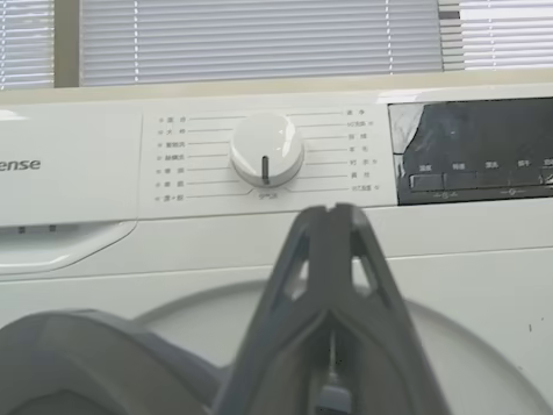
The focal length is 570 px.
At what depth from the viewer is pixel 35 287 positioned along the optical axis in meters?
0.425

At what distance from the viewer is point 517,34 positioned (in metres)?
1.262

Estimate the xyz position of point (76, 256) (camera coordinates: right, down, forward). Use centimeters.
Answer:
(-13.7, 3.3, 42.6)

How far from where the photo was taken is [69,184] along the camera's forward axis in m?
0.430

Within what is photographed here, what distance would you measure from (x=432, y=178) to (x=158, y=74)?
95.3cm

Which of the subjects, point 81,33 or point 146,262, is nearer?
point 146,262

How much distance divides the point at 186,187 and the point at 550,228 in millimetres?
269

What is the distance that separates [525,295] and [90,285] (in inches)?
12.00

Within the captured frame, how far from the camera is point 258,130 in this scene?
414mm

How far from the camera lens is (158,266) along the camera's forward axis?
421 mm

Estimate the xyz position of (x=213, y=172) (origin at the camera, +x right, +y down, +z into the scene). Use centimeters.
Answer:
(-4.5, -2.5, 42.6)

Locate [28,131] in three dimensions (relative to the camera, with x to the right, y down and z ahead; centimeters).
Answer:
(-17.9, -5.6, 43.6)

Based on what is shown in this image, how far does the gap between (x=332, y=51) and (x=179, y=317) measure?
38.29 inches

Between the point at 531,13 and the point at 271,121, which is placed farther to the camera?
the point at 531,13

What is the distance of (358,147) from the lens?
426 mm

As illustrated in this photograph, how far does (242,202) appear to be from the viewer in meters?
0.424

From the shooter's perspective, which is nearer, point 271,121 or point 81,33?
point 271,121

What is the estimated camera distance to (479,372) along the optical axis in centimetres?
41.2

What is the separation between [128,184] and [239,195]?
0.080 metres

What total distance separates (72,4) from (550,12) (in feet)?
3.614

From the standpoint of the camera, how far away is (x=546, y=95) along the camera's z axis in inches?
16.85
